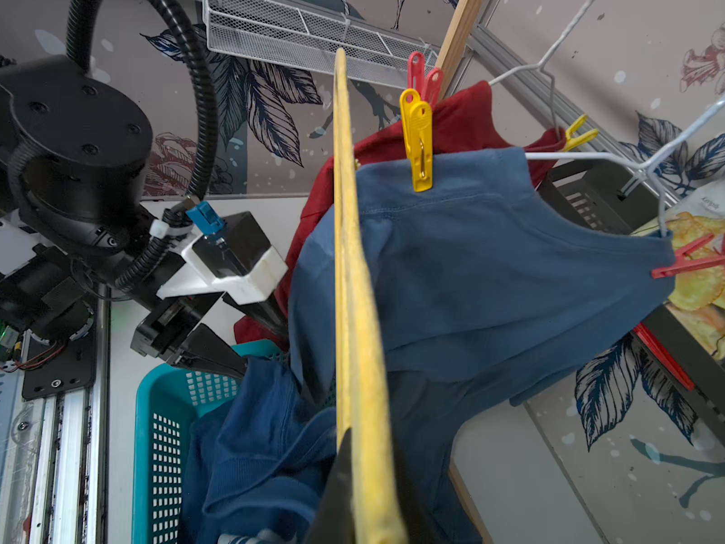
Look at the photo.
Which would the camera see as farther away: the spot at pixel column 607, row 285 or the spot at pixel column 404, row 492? the spot at pixel column 607, row 285
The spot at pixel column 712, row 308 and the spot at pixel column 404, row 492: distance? 45.4 cm
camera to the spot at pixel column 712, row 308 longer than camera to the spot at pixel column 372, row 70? no
